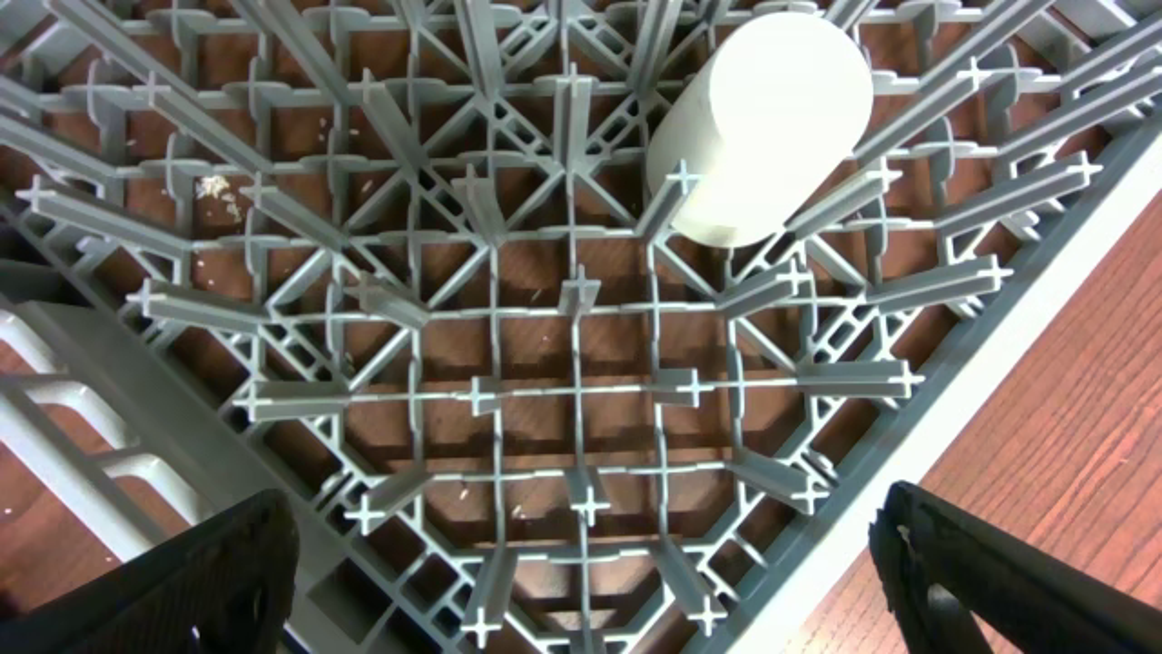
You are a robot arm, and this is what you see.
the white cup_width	59 millimeters
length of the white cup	100 millimeters
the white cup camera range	195 millimeters
